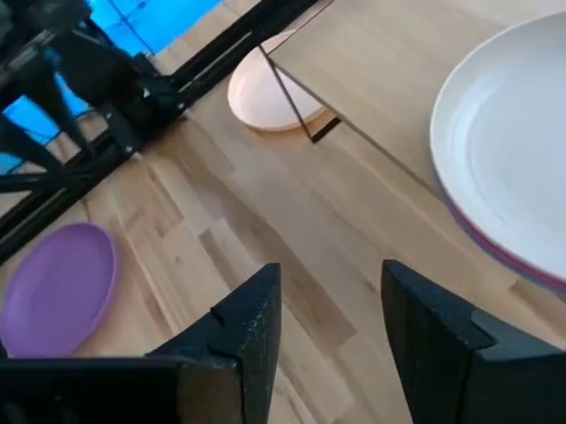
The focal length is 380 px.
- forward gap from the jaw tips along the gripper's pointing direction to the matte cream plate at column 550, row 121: 156 mm.
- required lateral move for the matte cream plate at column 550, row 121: Right.
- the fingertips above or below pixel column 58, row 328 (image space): Above.
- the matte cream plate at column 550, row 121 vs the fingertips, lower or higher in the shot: Higher.
